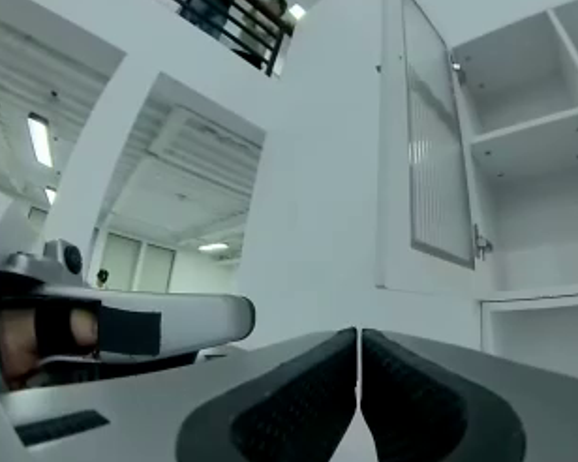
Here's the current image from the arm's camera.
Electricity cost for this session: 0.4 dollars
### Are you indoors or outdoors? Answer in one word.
Indoors

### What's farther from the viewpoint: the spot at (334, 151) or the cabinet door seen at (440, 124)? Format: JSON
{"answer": "spot at (334, 151)"}

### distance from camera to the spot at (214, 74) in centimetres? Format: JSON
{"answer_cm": 164}

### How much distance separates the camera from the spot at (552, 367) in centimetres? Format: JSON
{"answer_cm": 42}

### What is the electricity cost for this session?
0.4 dollars

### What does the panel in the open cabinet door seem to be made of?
It seems to be made of ribbed, translucent glass or plastic.

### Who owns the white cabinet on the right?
Can't tell from the photo.

